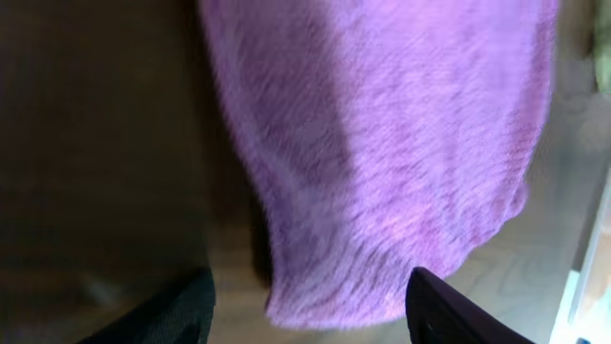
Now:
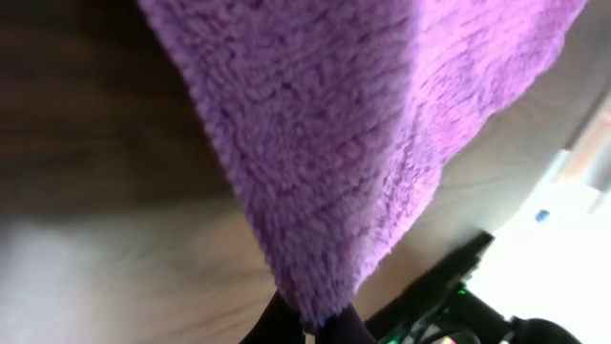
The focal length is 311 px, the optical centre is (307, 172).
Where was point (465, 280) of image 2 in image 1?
out of view
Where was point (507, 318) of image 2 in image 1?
out of view
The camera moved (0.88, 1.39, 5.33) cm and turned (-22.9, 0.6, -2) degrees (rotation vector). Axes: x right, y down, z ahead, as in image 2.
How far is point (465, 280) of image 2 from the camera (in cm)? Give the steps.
Same point in image 1: out of view, so can't triangulate
Depth by eye ≈ 38.9 cm
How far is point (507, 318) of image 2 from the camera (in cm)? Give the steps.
Same point in image 1: out of view, so can't triangulate
Depth by eye ≈ 35.2 cm
